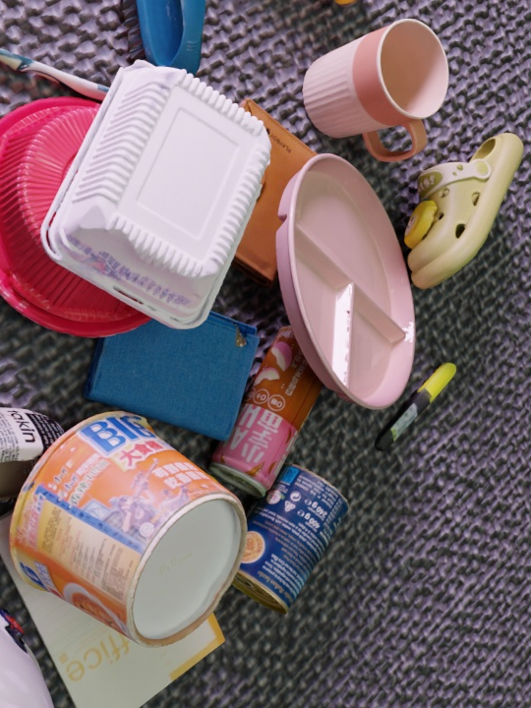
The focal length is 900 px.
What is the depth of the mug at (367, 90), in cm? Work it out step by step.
Opposite edges: (302, 90), (447, 90)
Actual span ≈ 13.0 cm
Span in pixels = 447 − 302 = 145 px
Distance from the camera = focal length × actual span ÷ span in pixels = 900 × 13.0 ÷ 145 = 80.7 cm
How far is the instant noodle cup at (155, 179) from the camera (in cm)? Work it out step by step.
Opposite edges: (214, 90), (111, 295)
Actual span ≈ 16.3 cm
Span in pixels = √((214 − 111)² + (295 − 90)²) = 229 px
Distance from the camera = focal length × actual span ÷ span in pixels = 900 × 16.3 ÷ 229 = 64.1 cm
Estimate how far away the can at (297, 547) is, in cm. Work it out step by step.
Opposite edges: (319, 476), (250, 597)
Actual span ≈ 12.2 cm
Span in pixels = √((319 − 250)² + (597 − 476)²) = 139 px
Distance from the camera = focal length × actual span ÷ span in pixels = 900 × 12.2 ÷ 139 = 79.0 cm
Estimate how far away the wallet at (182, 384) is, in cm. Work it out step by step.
Opposite edges: (99, 340), (246, 387)
Actual span ≈ 12.8 cm
Span in pixels = √((246 − 99)² + (387 − 340)²) = 154 px
Distance from the camera = focal length × actual span ÷ span in pixels = 900 × 12.8 ÷ 154 = 74.8 cm
